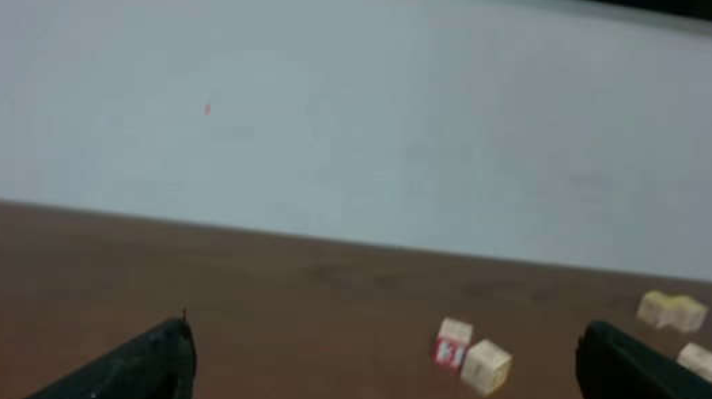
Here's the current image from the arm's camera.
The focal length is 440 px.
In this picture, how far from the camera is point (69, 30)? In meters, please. Maybe 0.578 m.
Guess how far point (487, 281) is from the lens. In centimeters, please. The camera is 58.2 cm from point (487, 281).
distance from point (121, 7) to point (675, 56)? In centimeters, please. Roughly 72.6 cm in a straight line.
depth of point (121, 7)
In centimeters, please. 56.6 cm from the camera.
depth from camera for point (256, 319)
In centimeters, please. Roughly 45.8 cm.
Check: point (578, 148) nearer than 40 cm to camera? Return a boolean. false
